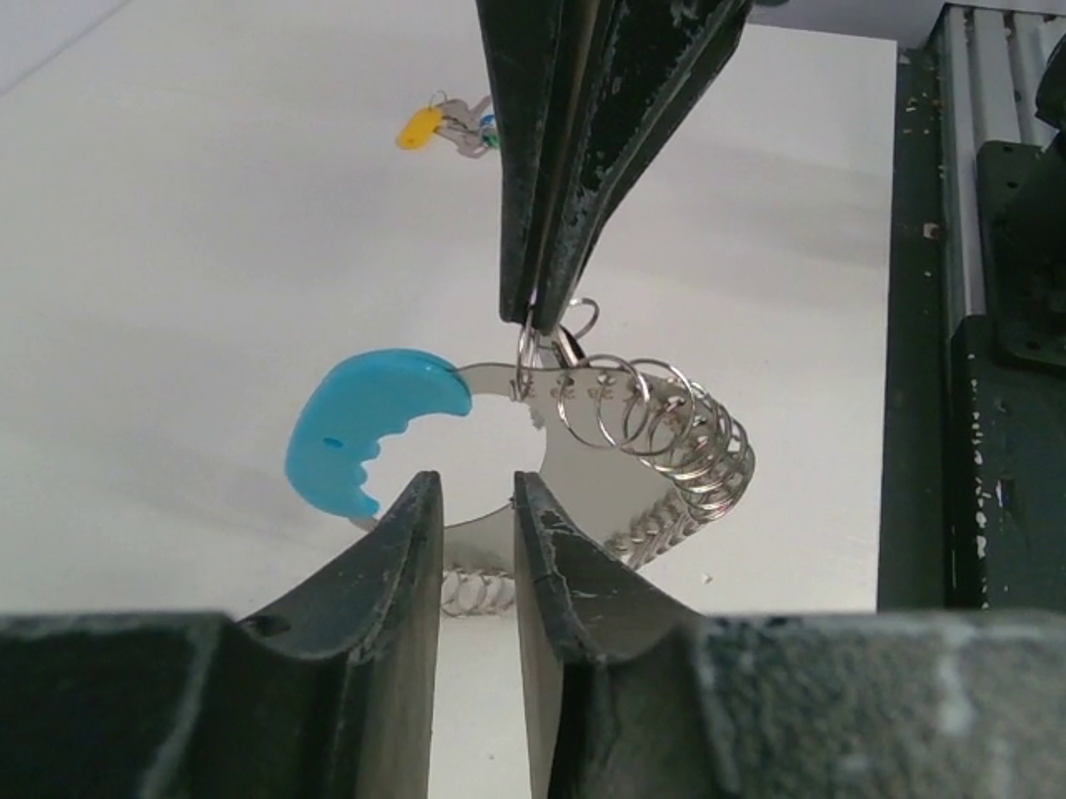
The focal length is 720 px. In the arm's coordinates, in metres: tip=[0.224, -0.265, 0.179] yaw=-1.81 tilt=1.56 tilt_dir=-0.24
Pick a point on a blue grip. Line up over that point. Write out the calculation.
Blue grip: at (390, 387)
Going straight down, the gripper lands at: (509, 717)
Offset right in the picture: about -0.022 m
Offset up in the picture: about 0.036 m
Picture right, in the arm's axes = (cos(yaw), sin(yaw)) = (cos(-1.81), sin(-1.81)) = (-0.237, -0.972)
Picture up, in the arm's axes = (-sin(yaw), cos(yaw)) = (0.972, -0.237)
Move = offset right * picture right + offset up * picture up = -0.022 * (-0.237, -0.972) + 0.036 * (0.972, -0.237) = (0.040, 0.013) m
Target = tip + move = (0.224, -0.265) + (0.040, 0.013) = (0.264, -0.252) m
Length of the move = sqrt(0.040^2 + 0.013^2) = 0.042 m
Lined up before the move (within 0.02 m)? 0.042 >= 0.02, so no
